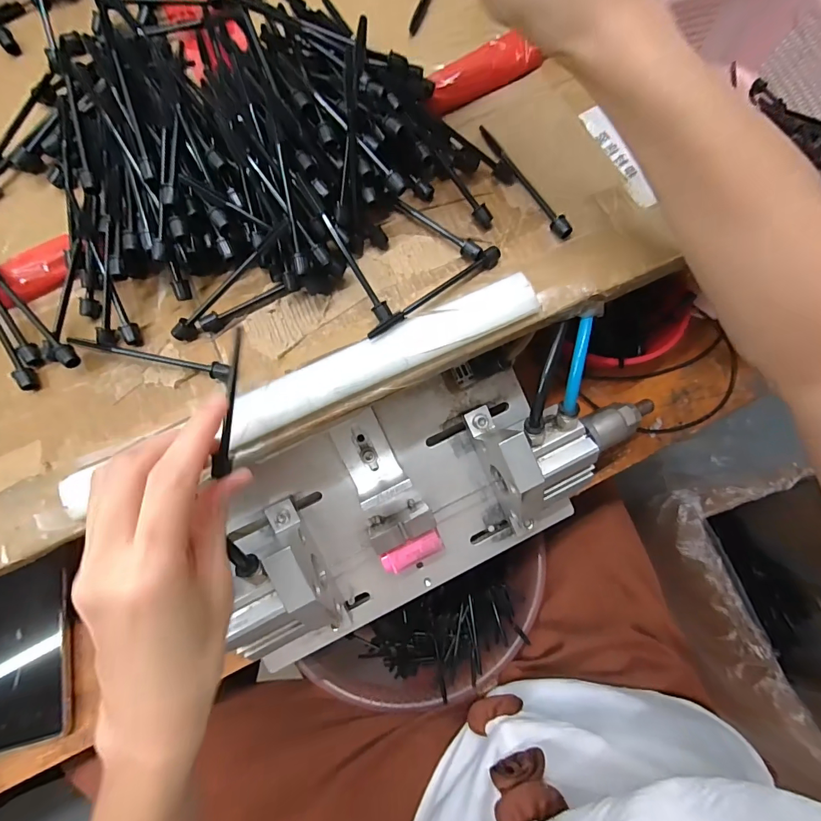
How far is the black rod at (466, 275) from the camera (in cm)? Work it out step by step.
Opposite edges: (370, 339), (499, 248)
Actual size ≈ 9.7 cm
Size in pixels = √((499 - 370)² + (339 - 248)²) = 158 px
Focal length ≈ 420 px
Distance from the camera = focal length · actual size / size in pixels = 420 · 9.7 / 158 = 25.8 cm
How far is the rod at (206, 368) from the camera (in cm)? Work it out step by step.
Opposite edges: (68, 338), (228, 377)
Actual size ≈ 10.1 cm
Size in pixels = √((228 - 68)² + (377 - 338)²) = 165 px
Distance from the camera = focal length · actual size / size in pixels = 420 · 10.1 / 165 = 25.7 cm
